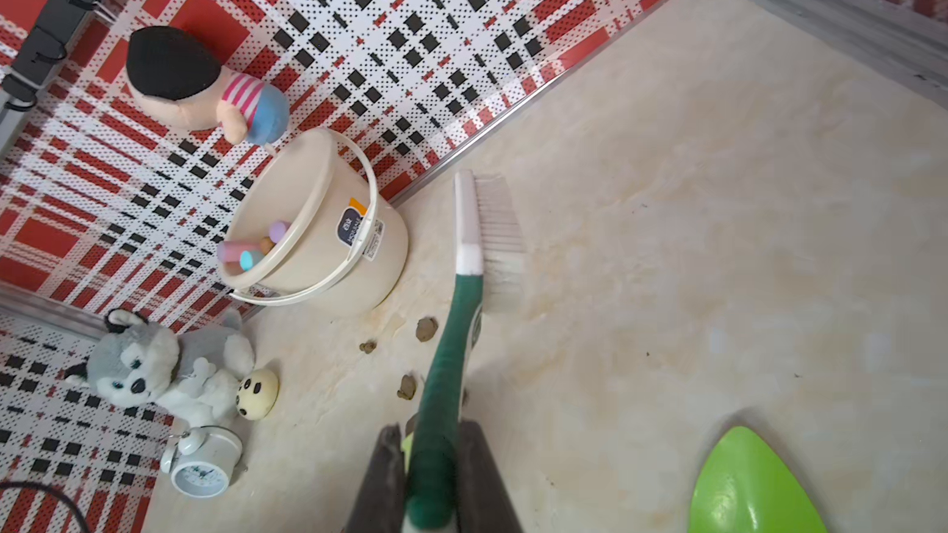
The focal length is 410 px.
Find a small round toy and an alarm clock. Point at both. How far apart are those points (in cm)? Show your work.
Small round toy: at (258, 392), depth ≈ 61.5 cm
Alarm clock: at (201, 458), depth ≈ 55.0 cm
Difference in the image plane ≈ 7.7 cm
Depth difference = 61.5 - 55.0 = 6.5 cm
Total distance = sqrt(difference in the image plane^2 + depth difference^2) = sqrt(7.7^2 + 6.5^2) = 10.1 cm
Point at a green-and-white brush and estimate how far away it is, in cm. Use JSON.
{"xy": [490, 244], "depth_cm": 16.1}
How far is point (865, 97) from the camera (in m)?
0.320
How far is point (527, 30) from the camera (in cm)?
57.2
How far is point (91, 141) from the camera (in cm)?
58.7
